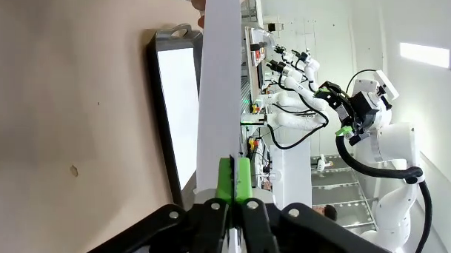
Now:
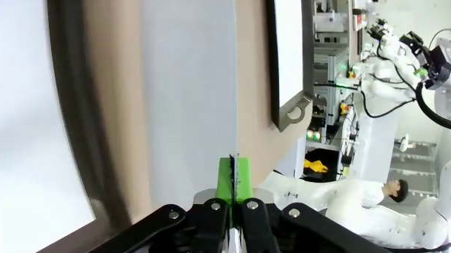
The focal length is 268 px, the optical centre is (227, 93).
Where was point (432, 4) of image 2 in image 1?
[330, 25]
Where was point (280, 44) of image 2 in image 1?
[172, 117]
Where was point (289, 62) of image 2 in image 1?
[186, 133]
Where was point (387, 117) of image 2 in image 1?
[299, 146]
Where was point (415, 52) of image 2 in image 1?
[333, 104]
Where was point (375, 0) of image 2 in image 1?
[272, 29]
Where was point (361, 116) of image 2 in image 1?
[272, 148]
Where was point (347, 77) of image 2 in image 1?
[251, 112]
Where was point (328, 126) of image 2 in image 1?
hidden
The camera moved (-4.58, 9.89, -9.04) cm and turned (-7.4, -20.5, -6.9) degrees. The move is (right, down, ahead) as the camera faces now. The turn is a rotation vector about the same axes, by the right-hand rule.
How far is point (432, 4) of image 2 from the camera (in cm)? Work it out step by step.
Same point in image 1: (330, 25)
Lens distortion: too large to triangulate
Depth ~ 342.5 cm
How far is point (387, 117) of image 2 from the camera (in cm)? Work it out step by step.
Same point in image 1: (299, 146)
Lens distortion: too large to triangulate
Depth ~ 205.1 cm
